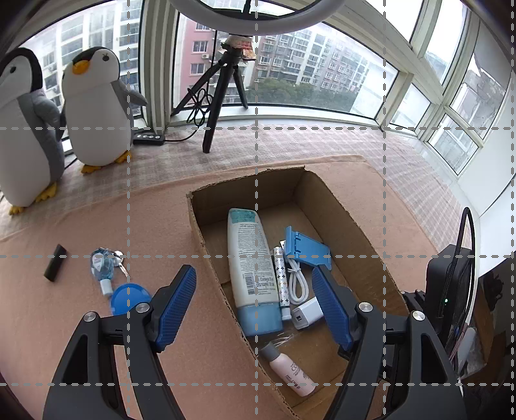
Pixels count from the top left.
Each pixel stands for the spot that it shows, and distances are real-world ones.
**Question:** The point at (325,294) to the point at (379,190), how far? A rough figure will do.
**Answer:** ~40 cm

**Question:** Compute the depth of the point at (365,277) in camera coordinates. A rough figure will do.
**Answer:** ~21 cm

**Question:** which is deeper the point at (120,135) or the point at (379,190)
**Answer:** The point at (379,190)

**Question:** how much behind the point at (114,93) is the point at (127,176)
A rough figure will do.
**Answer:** ~7 cm

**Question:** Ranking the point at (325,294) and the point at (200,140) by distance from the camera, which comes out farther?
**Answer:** The point at (200,140)

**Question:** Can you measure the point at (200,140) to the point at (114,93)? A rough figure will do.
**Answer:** ~19 cm

